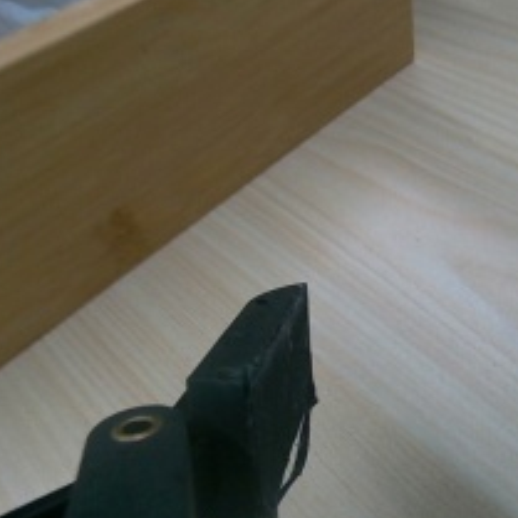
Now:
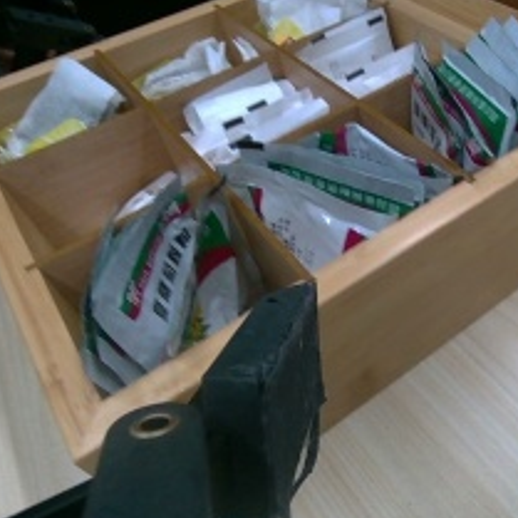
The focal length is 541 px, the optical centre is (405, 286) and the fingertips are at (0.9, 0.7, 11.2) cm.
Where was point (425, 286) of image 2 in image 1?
[164, 90]
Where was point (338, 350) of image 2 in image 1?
[49, 172]
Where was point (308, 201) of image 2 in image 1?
out of view
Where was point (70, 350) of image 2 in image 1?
out of view
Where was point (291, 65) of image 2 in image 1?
out of view
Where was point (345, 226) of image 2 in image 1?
[36, 15]
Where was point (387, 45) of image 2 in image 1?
out of view
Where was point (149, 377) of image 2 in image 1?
out of view
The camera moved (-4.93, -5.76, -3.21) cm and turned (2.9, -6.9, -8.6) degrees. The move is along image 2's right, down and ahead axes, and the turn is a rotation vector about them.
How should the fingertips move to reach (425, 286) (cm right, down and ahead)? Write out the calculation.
Match in image 1: (164, 90)
Lens distortion: small
With the camera's turn undone = (164, 90) rotated by (-2.9, 6.9, 8.6) degrees = (269, 101)
Shift in y = 101 - 286 = -185 px
Pixels from centre = 101 - 286 = -185 px
Depth = (focal length * move down - pixels from centre * move ahead) / shift = (541 * (-5.76) - (-185) * (-3.21)) / (-185) = (-3116.16 - 593.85) / (-185) = -3710.01 / (-185) = 20.1 cm
Right of the camera = (x - centre x) * depth / focal length = (425 - 405) * 20.1 / 541 = 0.7 cm
Down from the camera = (y - centre y) * depth / focal length = (286 - 286) * 20.1 / 541 = 0.0 cm
Offset = (right, down, depth) - fingertips = (0.7, 0.0, 20.1) - (0.9, 0.7, 11.2) = (-0.2, -0.7, 8.9) cm
Between the fingers? no
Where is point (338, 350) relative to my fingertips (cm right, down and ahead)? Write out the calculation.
Match in image 1: (49, 172)
Lens distortion: small
With the camera's turn undone = (49, 172) rotated by (-2.9, 6.9, 8.6) degrees = (156, 163)
Shift in y = 163 - 350 = -187 px
Pixels from centre = 163 - 286 = -123 px
Depth = (focal length * move down - pixels from centre * move ahead) / shift = (541 * (-5.76) - (-123) * (-3.21)) / (-187) = (-3116.16 - 394.83) / (-187) = -3510.99 / (-187) = 18.8 cm
Right of the camera = (x - centre x) * depth / focal length = (338 - 405) * 18.8 / 541 = -2.3 cm
Down from the camera = (y - centre y) * depth / focal length = (350 - 286) * 18.8 / 541 = 2.2 cm
Offset = (right, down, depth) - fingertips = (-2.3, 2.2, 18.8) - (0.9, 0.7, 11.2) = (-3.2, 1.5, 7.6) cm
Between the fingers? no
